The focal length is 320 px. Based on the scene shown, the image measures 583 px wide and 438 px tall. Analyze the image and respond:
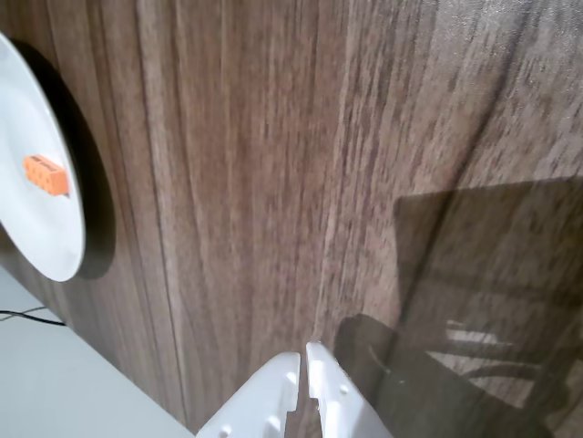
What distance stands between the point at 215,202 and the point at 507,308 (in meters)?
0.121

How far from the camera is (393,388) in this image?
0.129 meters

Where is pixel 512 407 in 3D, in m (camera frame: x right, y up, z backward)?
(0.081, -0.055, -0.102)

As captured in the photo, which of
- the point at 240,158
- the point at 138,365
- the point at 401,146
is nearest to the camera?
the point at 401,146

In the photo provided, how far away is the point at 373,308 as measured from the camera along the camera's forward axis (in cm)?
12.2

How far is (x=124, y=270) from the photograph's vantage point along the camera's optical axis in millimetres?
241

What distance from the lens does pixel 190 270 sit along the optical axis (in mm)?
189

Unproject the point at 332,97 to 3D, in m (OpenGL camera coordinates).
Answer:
(0.022, 0.047, -0.104)

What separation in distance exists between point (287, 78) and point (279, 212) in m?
0.050

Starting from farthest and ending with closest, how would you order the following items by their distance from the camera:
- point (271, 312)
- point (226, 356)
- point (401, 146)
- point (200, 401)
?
point (200, 401)
point (226, 356)
point (271, 312)
point (401, 146)

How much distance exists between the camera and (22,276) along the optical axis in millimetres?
447

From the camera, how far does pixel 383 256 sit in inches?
4.43

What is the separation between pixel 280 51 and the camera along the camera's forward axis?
0.360ft

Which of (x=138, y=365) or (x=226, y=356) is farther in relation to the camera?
(x=138, y=365)

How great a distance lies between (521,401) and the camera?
100 mm

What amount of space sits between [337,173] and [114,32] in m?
0.136

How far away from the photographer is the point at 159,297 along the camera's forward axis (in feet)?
0.735

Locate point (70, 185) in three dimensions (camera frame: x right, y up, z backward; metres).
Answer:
(-0.120, 0.033, -0.196)

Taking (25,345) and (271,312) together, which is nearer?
(271,312)

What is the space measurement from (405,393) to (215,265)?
10.7 cm

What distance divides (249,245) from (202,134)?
56 mm

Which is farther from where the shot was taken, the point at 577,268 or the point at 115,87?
the point at 115,87

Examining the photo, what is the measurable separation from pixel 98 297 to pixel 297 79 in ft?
0.884
